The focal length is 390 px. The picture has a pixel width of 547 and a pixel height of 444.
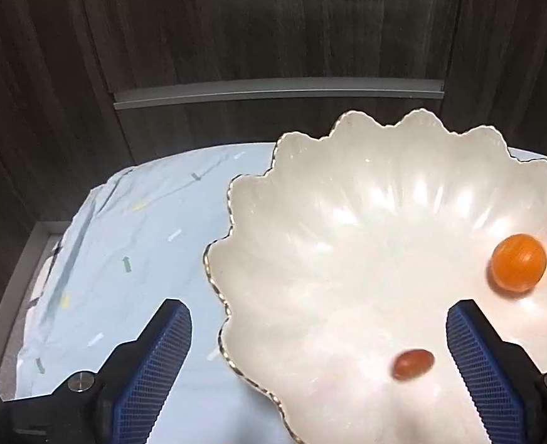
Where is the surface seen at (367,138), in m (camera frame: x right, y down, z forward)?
(0.078, -0.070, 0.310)

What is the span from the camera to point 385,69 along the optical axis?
556 millimetres

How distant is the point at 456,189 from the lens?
0.995 ft

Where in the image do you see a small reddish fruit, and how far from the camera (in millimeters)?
[413, 364], 220 millimeters

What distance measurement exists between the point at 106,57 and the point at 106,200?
34.7cm

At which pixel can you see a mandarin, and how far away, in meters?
(519, 262), 0.231 meters

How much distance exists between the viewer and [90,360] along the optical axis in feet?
0.826

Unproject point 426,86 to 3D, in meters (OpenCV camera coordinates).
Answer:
(0.249, -0.223, 0.572)

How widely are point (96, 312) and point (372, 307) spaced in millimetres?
212

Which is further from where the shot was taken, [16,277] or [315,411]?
[16,277]

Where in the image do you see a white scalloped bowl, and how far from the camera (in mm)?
[405, 227], 307 mm

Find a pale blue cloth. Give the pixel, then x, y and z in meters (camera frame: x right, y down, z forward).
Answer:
(123,253), at (-0.131, 0.028, 0.316)

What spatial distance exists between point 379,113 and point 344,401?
51.7 centimetres

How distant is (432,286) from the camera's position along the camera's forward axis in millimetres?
271

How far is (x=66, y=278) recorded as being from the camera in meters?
0.298

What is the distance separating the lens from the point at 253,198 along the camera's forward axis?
0.273 metres

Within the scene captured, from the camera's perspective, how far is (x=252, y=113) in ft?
2.087

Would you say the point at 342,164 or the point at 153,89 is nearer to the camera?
the point at 342,164

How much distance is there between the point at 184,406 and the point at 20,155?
77.5 cm

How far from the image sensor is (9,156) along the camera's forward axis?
29.15 inches

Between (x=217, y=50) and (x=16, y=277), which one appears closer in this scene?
(x=217, y=50)
